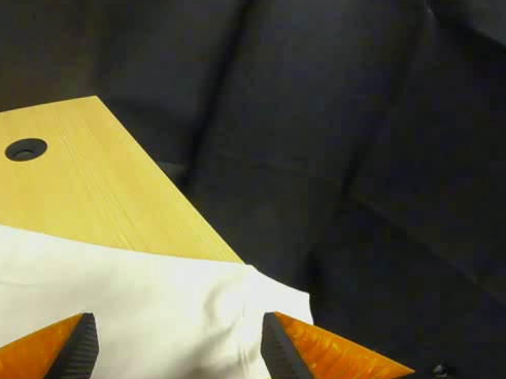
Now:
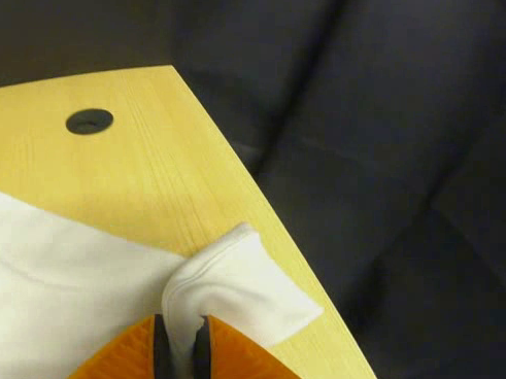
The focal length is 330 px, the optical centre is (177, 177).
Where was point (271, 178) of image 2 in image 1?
[197, 191]
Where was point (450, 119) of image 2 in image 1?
[355, 116]
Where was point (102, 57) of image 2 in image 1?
[32, 91]
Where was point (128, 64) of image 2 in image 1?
[56, 97]
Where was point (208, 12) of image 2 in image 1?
[125, 44]
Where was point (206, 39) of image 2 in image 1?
[124, 69]
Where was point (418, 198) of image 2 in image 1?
[337, 190]
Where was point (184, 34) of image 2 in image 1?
[106, 66]
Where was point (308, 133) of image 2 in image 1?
[224, 145]
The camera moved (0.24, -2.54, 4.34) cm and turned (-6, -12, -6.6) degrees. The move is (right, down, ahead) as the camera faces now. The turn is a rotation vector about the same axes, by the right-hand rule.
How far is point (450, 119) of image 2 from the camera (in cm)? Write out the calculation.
Same point in image 1: (355, 116)
Lens distortion: too large to triangulate
Estimated depth ≈ 34.1 cm
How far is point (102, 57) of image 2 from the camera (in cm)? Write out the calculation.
Same point in image 1: (32, 91)
Lens distortion: too large to triangulate
Estimated depth ≈ 44.0 cm
